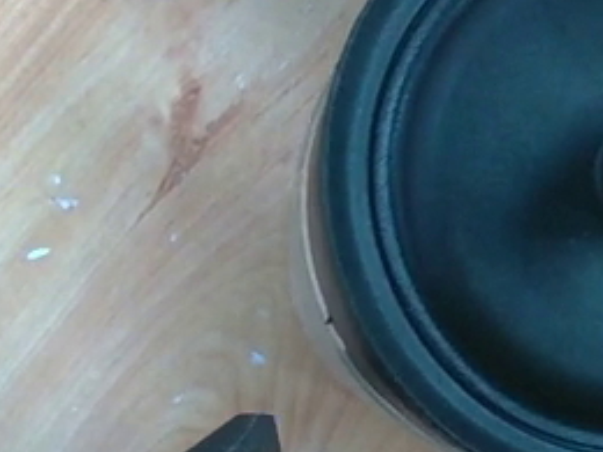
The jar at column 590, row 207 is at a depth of 9 cm.
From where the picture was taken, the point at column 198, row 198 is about 20 cm away.
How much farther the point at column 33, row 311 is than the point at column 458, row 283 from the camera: 11 cm.
